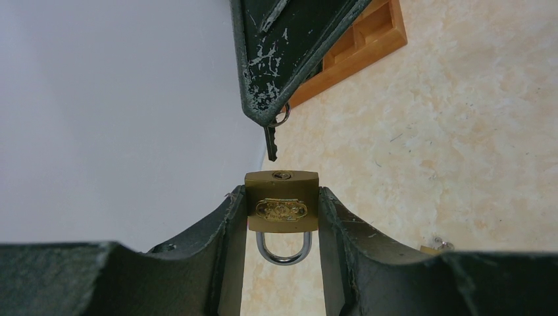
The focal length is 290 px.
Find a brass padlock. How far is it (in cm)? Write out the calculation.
Location: (281, 191)
Endpoints: (281, 170), (281, 232)
Apparent span = 232 − 170 = 62 px
Actual span ≈ 3.1 cm
Distance from the camera = focal length × actual span / apparent span = 290 × 3.1 / 62 = 14.5 cm
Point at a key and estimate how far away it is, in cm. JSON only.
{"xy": [268, 130], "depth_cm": 12.8}
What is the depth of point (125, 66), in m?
0.589
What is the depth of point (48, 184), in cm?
48.7
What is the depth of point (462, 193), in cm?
38.5
